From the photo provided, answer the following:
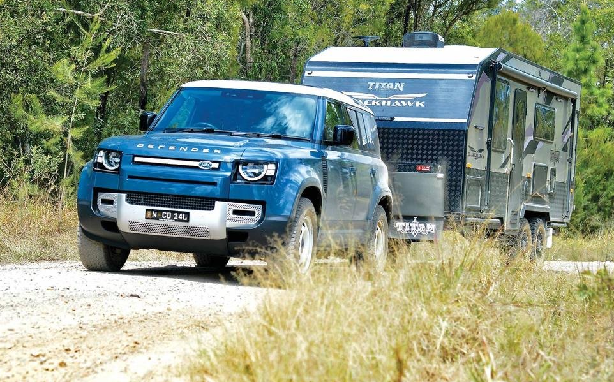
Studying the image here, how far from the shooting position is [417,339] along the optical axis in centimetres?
600

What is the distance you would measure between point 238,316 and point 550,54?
3973cm

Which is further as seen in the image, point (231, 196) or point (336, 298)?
point (231, 196)

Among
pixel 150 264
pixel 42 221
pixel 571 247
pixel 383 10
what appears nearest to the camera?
pixel 150 264

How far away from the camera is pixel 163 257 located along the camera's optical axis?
43.8ft

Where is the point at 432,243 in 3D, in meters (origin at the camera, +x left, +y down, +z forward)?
(-1.15, 0.48, 9.23)

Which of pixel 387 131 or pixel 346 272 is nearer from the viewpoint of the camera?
pixel 346 272

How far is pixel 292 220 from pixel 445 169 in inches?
178

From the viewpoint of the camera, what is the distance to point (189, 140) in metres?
9.67

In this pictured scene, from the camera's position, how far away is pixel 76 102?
1903 cm

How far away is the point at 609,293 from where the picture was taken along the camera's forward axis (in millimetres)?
7406

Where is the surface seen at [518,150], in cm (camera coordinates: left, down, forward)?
(-323, -62, 1538)

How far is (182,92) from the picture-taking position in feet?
36.3

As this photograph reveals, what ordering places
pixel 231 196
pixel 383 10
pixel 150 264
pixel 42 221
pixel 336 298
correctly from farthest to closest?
1. pixel 383 10
2. pixel 42 221
3. pixel 150 264
4. pixel 231 196
5. pixel 336 298

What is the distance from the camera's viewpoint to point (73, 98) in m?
19.1

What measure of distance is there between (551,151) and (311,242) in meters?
8.15

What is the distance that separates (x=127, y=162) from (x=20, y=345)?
12.0 ft

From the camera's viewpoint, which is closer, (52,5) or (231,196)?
(231,196)

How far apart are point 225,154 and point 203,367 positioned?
4.25 m

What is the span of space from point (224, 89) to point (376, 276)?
4542 mm

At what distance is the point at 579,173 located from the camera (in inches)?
1113

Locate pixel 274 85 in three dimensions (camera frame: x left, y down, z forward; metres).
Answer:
(0.36, -1.14, 10.92)

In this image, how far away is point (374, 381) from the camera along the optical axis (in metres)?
4.87
